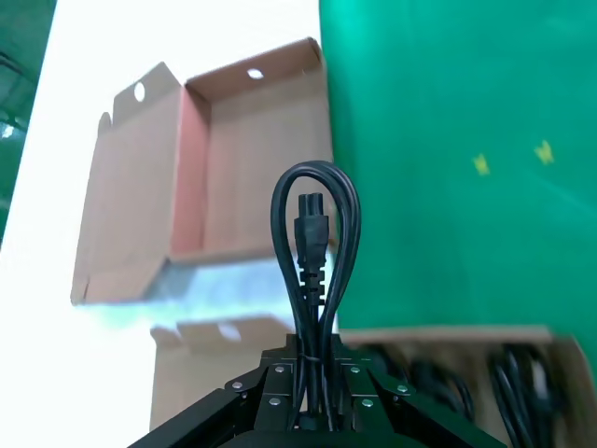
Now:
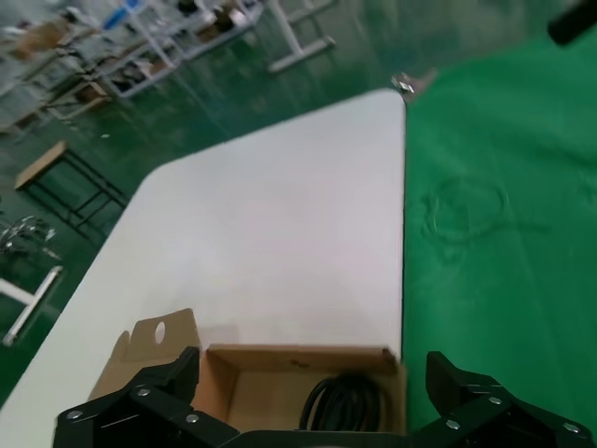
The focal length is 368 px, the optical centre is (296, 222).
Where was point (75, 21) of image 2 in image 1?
out of view
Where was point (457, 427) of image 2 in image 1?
on the gripper
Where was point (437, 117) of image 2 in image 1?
out of view
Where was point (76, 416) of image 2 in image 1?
on the gripper
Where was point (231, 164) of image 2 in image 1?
out of view
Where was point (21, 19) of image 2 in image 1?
out of view
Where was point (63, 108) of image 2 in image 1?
out of view
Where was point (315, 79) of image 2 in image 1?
out of view
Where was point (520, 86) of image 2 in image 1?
out of view
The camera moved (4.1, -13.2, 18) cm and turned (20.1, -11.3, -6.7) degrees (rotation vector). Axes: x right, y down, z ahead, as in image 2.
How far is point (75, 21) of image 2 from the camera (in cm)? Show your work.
Match in image 1: out of view, so can't triangulate
Depth ≈ 356.1 cm
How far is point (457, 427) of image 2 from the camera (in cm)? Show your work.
Match in image 1: it moves with the camera, so can't triangulate
Depth ≈ 9.1 cm
